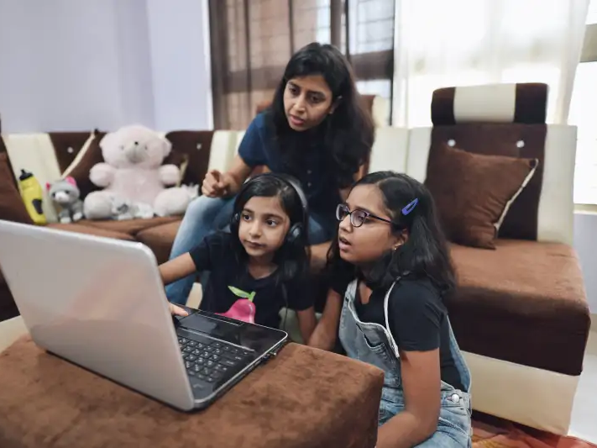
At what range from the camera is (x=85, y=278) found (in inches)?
19.4

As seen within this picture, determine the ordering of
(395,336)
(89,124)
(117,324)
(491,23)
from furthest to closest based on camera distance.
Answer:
(89,124) > (491,23) > (395,336) > (117,324)

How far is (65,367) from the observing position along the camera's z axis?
61cm

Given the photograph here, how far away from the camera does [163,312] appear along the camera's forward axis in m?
0.46

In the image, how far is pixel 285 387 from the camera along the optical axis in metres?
0.56

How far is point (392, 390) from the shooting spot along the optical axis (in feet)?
3.05

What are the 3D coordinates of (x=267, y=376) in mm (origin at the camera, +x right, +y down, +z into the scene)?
(-40, 195, 583)

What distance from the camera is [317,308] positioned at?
133cm

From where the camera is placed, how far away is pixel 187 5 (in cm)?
288

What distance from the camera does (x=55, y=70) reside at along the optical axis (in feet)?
8.21

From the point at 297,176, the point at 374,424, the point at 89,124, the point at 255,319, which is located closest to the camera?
the point at 374,424

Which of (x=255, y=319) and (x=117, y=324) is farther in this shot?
(x=255, y=319)

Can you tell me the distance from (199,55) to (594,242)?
2.40 metres

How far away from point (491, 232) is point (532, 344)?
46 centimetres

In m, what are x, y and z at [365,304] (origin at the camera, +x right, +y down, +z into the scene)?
(0.14, 0.17, 0.98)

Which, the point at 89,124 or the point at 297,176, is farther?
the point at 89,124

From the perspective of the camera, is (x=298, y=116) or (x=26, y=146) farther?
(x=26, y=146)

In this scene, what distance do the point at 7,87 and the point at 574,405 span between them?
9.09 feet

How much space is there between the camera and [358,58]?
2.34 metres

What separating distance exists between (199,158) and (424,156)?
113 cm

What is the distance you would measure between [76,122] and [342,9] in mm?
1621

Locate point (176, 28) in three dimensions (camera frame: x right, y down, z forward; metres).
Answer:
(-0.79, -1.27, 2.95)

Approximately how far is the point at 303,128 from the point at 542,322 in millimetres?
814
